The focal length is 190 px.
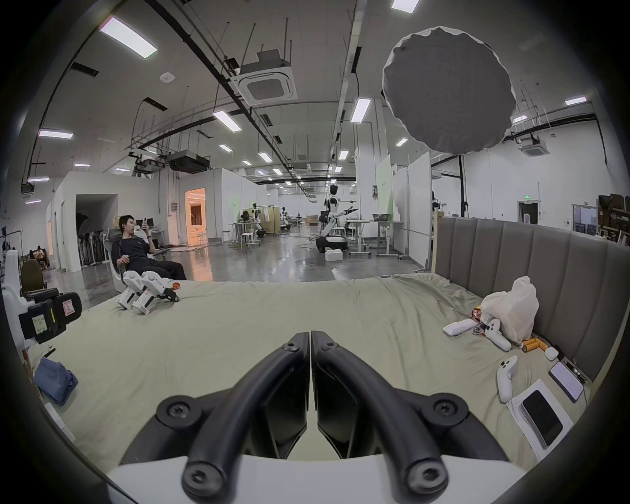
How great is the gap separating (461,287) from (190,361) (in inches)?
44.16

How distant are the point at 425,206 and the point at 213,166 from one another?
7.51 m

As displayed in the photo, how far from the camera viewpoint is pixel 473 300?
59.5cm

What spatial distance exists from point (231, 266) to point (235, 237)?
336.6cm

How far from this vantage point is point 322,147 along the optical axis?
7.12 meters

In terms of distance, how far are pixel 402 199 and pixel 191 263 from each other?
489.3 centimetres

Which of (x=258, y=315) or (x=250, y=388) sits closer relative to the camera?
(x=250, y=388)

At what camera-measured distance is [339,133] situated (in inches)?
232.74

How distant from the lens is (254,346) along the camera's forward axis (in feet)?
1.58

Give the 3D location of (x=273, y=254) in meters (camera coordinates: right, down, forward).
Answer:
(-0.975, 0.044, 4.308)

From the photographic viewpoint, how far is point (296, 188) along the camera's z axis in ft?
23.56

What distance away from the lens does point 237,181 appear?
673.6 cm

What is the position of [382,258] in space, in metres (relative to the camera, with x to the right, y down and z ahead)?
(1.331, 0.109, 3.552)

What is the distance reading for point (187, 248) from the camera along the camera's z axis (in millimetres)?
5440

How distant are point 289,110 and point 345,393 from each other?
7218 mm

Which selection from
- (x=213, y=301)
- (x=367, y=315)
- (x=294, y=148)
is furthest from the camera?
(x=294, y=148)

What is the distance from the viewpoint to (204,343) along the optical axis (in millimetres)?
463

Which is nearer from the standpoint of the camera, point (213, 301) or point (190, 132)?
point (213, 301)

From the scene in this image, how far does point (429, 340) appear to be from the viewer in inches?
17.42

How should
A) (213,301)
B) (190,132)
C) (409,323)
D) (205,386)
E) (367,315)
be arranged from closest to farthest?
1. (205,386)
2. (409,323)
3. (367,315)
4. (213,301)
5. (190,132)

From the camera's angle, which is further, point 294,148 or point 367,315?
point 294,148

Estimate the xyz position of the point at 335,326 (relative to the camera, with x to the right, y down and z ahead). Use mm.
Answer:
(67, 245, 586)

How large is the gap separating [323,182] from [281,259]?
4391mm
